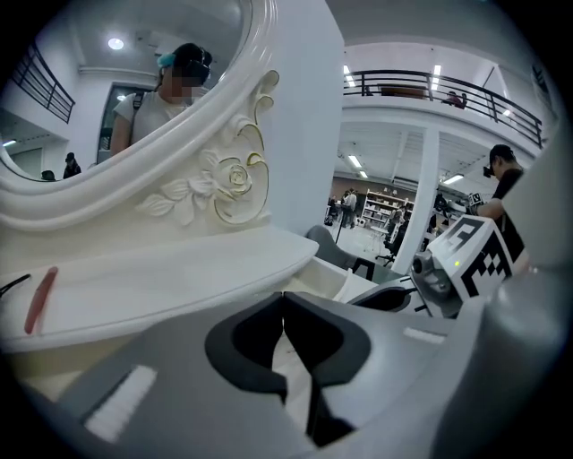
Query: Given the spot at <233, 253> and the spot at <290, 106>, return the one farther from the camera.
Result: The spot at <290, 106>.
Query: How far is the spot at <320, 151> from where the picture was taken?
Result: 48.8 cm.
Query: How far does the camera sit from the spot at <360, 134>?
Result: 262.1 cm.
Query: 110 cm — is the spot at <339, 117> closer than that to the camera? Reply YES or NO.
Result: YES.
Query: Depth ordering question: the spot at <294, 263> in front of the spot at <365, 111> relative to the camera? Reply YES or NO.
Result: YES.
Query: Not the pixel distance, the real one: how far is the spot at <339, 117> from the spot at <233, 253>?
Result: 80.0 cm.
